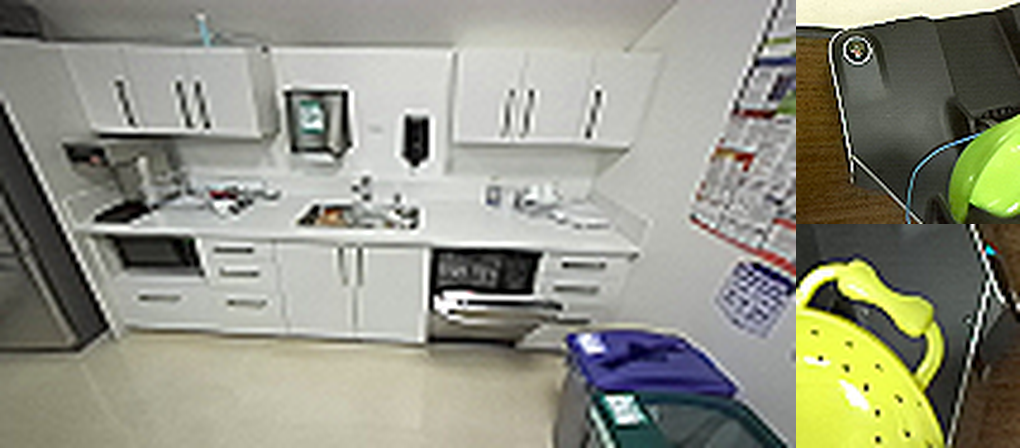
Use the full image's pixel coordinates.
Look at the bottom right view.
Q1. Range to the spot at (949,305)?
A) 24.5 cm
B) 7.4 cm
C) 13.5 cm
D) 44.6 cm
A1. D) 44.6 cm

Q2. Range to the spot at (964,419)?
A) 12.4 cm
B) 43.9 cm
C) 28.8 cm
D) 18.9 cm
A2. B) 43.9 cm

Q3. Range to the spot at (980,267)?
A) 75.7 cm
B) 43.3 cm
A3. B) 43.3 cm

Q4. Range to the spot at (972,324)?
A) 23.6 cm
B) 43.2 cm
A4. B) 43.2 cm

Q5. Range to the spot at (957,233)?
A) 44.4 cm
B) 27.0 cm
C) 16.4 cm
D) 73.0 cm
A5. A) 44.4 cm

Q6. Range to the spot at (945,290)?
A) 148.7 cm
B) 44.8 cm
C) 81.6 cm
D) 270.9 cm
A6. B) 44.8 cm

